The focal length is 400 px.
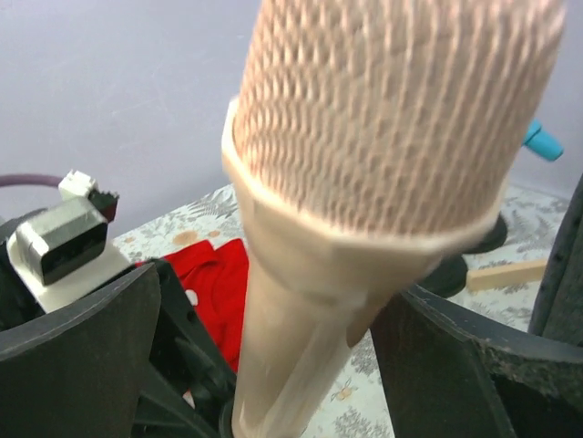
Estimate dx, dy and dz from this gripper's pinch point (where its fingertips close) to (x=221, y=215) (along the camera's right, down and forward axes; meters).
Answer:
(-0.123, -0.026, 0.603)

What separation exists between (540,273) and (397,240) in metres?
0.523

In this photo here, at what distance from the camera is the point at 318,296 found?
77 millimetres

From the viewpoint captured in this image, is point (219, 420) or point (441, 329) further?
point (219, 420)

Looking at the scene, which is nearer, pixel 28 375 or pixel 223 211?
pixel 28 375

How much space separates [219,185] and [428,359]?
0.842 m

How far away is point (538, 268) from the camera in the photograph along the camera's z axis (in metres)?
0.493

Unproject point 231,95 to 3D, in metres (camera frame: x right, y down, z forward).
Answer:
(-0.130, -0.265, 0.842)

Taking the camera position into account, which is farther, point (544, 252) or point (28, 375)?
point (544, 252)

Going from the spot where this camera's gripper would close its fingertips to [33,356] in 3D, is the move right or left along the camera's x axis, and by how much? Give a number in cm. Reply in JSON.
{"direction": "left", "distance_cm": 3.4}

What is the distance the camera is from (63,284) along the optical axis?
22.2 cm

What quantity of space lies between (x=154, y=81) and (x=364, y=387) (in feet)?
2.096

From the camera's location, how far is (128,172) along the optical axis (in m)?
0.767

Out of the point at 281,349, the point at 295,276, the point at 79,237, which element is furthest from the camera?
the point at 79,237

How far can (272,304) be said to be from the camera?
0.285 feet

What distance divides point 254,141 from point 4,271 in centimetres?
27.2

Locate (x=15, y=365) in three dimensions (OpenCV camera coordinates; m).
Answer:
(-0.045, 0.024, 0.060)

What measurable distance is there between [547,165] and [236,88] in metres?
0.592

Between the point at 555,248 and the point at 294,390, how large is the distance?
16.6 centimetres

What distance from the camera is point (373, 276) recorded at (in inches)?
2.69

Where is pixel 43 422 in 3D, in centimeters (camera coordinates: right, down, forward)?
(-4.6, 3.7, 6.8)

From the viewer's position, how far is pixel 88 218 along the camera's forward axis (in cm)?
21.3

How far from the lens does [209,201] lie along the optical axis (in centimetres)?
80.8

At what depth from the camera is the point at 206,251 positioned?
1.986 ft

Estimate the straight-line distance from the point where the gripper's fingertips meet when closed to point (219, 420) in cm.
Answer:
12.3

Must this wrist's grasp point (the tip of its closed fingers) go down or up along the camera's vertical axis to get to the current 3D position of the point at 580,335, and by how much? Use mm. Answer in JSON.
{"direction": "down", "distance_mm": 38}

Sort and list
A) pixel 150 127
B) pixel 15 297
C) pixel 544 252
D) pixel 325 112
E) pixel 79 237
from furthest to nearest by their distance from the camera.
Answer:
pixel 150 127 → pixel 544 252 → pixel 15 297 → pixel 79 237 → pixel 325 112
